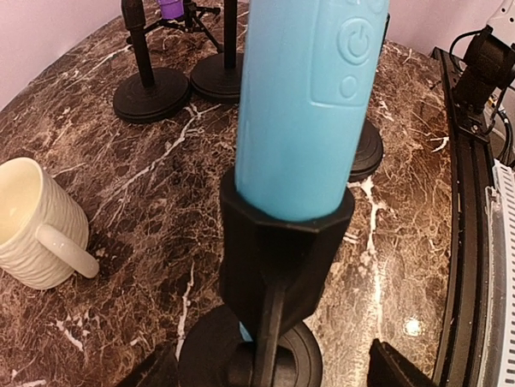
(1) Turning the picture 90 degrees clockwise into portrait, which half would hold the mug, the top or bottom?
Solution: top
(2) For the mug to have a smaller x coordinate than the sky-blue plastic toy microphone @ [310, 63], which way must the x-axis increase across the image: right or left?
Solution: right
